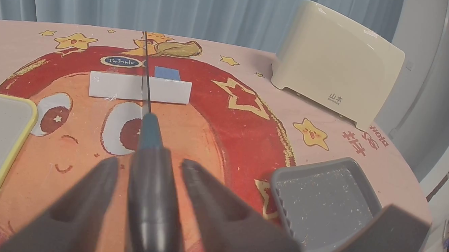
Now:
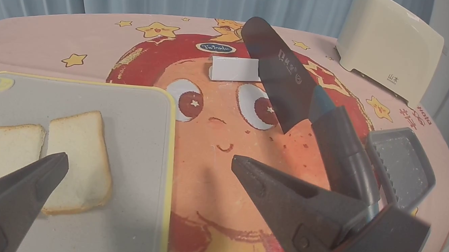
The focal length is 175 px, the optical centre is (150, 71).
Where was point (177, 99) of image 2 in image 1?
[43, 113]
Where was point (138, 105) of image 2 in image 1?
[4, 115]
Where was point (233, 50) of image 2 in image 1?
[139, 64]
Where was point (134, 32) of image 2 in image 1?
[50, 42]
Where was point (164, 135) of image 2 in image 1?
[10, 146]
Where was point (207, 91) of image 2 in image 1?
[78, 107]
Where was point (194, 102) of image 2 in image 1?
[57, 118]
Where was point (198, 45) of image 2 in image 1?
[103, 58]
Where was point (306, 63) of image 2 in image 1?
[224, 81]
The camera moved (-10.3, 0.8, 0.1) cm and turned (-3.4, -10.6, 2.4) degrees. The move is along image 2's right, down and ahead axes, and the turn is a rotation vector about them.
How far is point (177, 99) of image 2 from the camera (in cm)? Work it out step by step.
Match in image 1: (43, 113)
Lens distortion: too large to triangulate
Depth ≈ 17.7 cm
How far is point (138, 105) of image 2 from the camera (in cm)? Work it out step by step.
Match in image 1: (4, 115)
Lens distortion: too large to triangulate
Depth ≈ 16.5 cm
